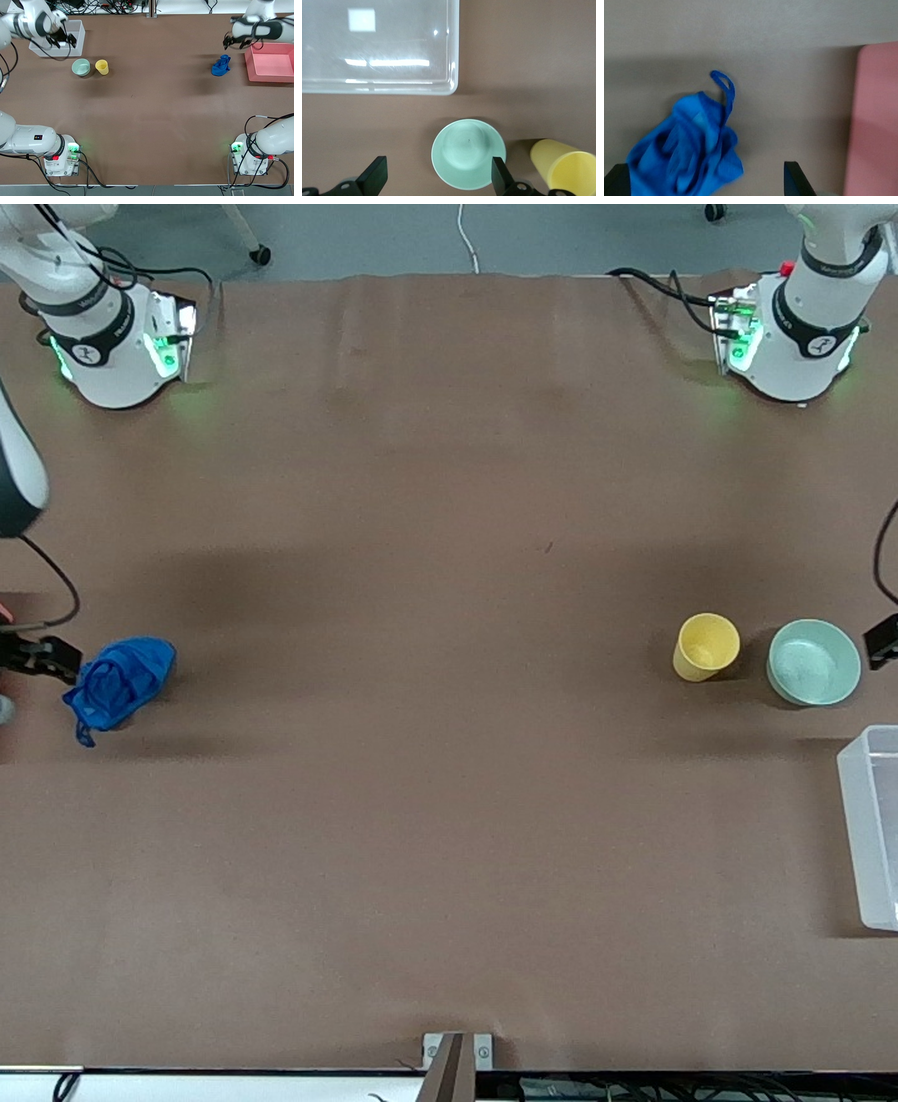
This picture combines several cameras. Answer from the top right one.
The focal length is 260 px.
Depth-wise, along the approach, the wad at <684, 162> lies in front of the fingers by 70 mm.
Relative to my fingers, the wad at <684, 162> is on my left.
